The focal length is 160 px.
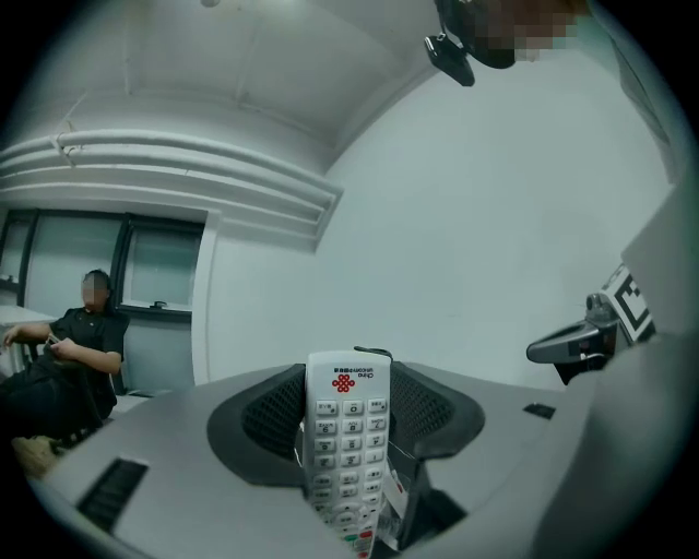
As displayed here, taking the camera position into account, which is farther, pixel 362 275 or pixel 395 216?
pixel 362 275

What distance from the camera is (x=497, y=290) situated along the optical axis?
0.460m

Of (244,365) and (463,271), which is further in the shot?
(244,365)

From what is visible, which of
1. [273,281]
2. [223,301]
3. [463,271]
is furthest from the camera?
[273,281]

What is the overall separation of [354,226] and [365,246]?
20.9 cm

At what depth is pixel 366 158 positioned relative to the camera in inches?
42.62

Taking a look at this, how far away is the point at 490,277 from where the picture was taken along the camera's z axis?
48.2cm

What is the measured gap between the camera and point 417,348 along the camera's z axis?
68.1 centimetres

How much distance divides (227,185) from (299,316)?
1.290m

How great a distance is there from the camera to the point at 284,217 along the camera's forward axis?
4.730ft

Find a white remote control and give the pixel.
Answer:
(346,437)

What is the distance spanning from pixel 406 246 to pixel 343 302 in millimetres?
592

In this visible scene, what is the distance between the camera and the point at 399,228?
82.8 cm

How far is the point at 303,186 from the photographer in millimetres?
1226

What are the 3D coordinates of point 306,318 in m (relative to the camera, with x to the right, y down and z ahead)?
(-0.405, 0.339, 1.496)

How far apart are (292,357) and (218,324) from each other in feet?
2.243

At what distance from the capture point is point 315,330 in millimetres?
1451

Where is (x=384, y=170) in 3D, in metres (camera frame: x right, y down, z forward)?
(0.225, -0.715, 0.930)
